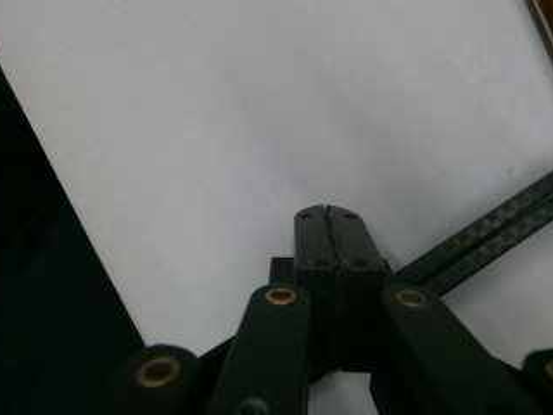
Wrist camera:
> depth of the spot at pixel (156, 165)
about 123 mm
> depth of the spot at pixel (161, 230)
about 116 mm
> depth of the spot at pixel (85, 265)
about 195 mm
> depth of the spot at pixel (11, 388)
about 172 mm
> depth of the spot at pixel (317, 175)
about 118 mm
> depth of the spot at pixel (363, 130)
about 122 mm
